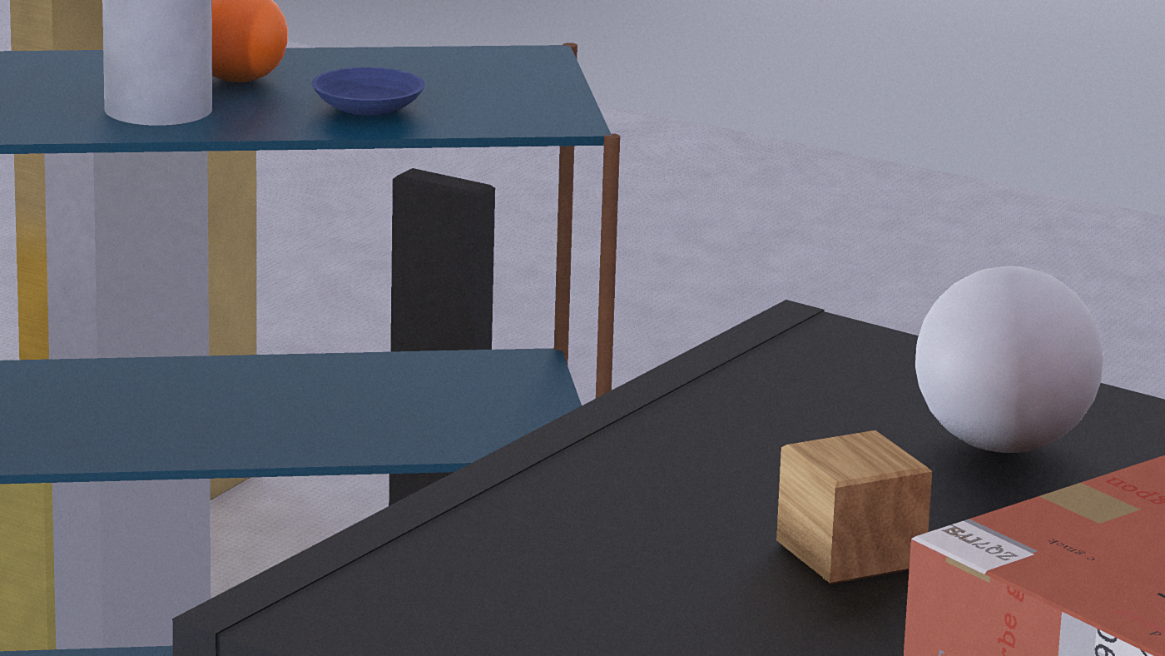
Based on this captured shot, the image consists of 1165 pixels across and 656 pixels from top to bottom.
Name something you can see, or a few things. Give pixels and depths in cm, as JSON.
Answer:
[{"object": "cube", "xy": [851, 505], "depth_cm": 103.1}]

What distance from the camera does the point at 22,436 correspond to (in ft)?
8.898

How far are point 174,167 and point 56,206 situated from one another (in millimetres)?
135

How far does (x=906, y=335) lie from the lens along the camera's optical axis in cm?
122.4

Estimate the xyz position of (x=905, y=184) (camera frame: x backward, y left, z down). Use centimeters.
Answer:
(-568.4, -49.6, -22.0)

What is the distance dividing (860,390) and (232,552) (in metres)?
3.212

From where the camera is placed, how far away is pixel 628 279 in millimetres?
5251

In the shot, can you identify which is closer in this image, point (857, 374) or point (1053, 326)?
point (1053, 326)

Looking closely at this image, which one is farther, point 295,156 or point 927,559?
point 295,156

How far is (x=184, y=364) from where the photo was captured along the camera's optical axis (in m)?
2.856

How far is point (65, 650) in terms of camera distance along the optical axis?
9.659 feet

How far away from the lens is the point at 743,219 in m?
5.509

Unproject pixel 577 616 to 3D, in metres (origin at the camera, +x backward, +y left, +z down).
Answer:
(-1.014, 0.001, 0.079)

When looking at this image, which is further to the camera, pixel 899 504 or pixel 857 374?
pixel 857 374

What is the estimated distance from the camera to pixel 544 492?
109.3cm

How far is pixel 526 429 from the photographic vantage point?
275.4 cm

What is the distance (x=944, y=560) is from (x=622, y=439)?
0.754ft

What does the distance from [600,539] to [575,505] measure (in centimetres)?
2.4
